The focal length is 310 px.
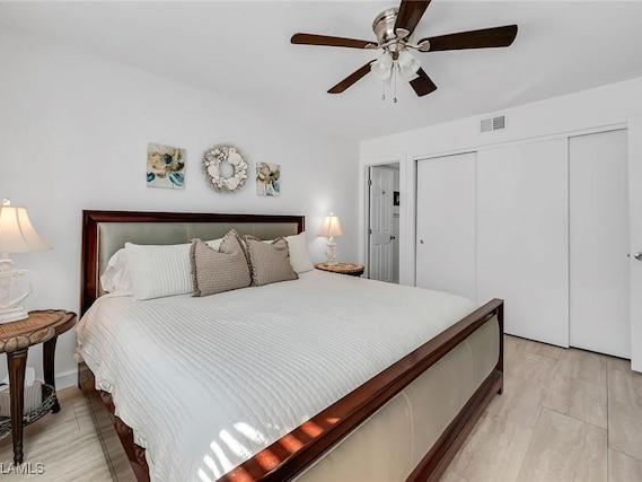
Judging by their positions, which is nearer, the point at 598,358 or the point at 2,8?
the point at 2,8

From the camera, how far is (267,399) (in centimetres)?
88

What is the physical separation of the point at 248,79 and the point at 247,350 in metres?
2.28

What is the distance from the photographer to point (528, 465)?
145 centimetres

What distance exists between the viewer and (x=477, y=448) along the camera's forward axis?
1567mm

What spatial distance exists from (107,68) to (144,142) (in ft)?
1.81

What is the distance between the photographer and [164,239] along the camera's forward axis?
8.08ft

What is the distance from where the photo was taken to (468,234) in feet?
11.5

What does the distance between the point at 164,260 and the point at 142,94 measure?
1383mm

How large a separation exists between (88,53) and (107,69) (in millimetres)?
131

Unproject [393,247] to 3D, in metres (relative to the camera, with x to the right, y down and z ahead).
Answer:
(1.20, 0.11, 5.05)

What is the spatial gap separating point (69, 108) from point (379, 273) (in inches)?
157

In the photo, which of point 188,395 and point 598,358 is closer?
point 188,395

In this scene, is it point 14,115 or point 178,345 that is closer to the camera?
point 178,345

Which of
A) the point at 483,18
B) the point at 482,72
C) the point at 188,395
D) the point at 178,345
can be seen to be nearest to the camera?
the point at 188,395

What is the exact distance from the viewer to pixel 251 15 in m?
1.80

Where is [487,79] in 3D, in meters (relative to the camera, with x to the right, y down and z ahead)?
(1.39, -1.34, 2.52)

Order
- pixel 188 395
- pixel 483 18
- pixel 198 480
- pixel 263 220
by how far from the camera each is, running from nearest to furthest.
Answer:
pixel 198 480 < pixel 188 395 < pixel 483 18 < pixel 263 220

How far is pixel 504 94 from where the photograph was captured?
2.79 m

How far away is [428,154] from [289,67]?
2.09 m

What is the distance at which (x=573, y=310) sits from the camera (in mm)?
2827

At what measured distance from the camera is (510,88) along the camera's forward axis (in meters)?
2.68

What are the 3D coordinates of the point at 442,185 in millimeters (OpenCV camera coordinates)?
(1483, -670, 3691)
